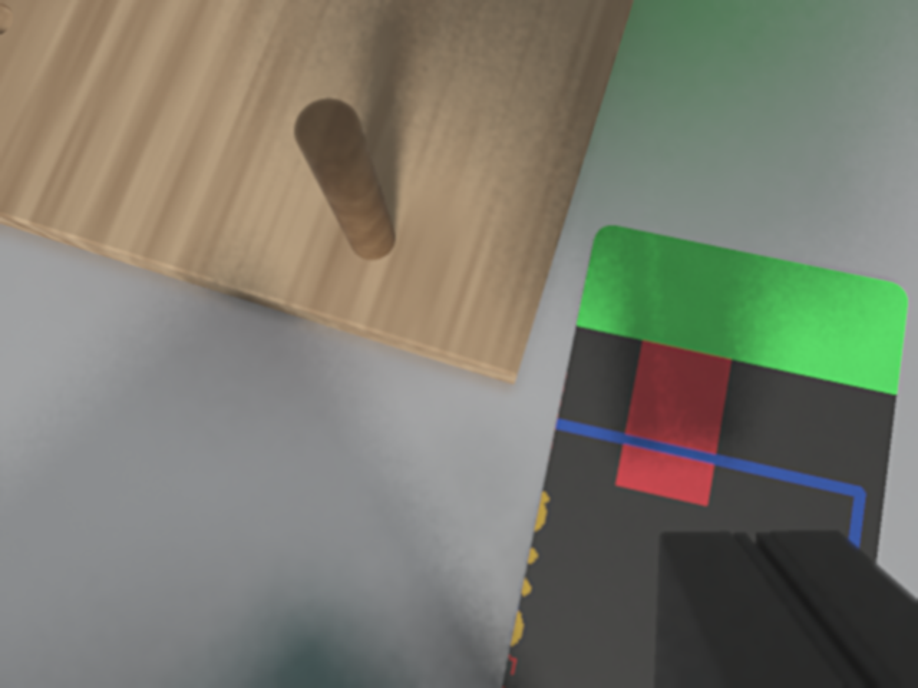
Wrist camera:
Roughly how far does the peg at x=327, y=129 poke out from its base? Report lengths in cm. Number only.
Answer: 3.8
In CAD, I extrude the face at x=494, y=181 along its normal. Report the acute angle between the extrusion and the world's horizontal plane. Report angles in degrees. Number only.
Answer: 90
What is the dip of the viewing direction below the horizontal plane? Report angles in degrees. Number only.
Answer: 79
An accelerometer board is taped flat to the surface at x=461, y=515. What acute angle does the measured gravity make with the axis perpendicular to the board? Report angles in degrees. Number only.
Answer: 0
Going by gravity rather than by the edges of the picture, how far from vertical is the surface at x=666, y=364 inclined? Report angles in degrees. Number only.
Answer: 90
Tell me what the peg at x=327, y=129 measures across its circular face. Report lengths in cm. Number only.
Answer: 0.8
